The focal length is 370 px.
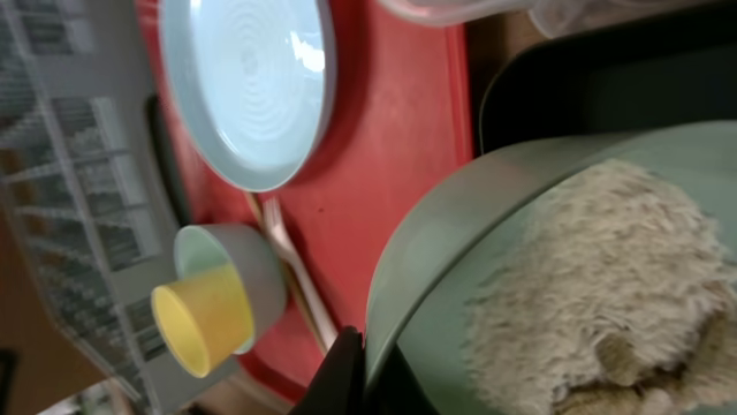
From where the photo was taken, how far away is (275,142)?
272 mm

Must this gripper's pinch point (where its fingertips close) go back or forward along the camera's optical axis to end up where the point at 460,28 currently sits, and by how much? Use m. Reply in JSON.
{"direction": "forward", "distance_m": 0.063}

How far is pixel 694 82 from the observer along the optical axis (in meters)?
0.127

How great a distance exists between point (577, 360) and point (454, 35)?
13.3 centimetres

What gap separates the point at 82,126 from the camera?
1.037ft

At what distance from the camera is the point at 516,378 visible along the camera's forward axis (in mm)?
103

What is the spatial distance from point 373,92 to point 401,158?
0.132ft

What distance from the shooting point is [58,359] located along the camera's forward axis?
0.784 meters

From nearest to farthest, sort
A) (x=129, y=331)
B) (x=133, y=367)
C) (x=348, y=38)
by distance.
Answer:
(x=348, y=38), (x=129, y=331), (x=133, y=367)

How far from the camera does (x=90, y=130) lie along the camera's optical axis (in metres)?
0.320

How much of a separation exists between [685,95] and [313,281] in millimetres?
251

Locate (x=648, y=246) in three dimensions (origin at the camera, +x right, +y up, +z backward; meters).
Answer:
(0.069, -0.010, -0.090)

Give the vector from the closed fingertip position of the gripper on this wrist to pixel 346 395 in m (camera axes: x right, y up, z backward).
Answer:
(-0.003, 0.004, 0.034)

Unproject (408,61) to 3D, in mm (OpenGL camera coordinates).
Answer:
(22, 75, -193)

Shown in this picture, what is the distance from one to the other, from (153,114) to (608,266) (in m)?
0.381

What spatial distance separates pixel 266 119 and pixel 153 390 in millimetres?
291

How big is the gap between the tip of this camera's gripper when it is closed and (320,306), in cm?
21.1

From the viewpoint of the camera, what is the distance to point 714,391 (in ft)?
0.311

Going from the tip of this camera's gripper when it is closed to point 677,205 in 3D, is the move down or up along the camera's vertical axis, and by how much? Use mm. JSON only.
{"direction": "up", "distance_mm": 35}

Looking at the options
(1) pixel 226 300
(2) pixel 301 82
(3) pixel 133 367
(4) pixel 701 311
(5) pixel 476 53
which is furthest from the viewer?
(3) pixel 133 367

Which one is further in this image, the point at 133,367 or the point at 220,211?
the point at 133,367

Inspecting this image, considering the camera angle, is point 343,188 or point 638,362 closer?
point 638,362

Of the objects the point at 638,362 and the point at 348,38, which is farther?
the point at 348,38

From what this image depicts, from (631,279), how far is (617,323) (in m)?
0.012

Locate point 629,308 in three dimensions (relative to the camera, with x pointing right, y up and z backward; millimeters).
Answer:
(66, -25, -93)

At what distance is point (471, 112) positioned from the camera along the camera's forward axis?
6.62 inches

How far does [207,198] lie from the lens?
37.0 cm
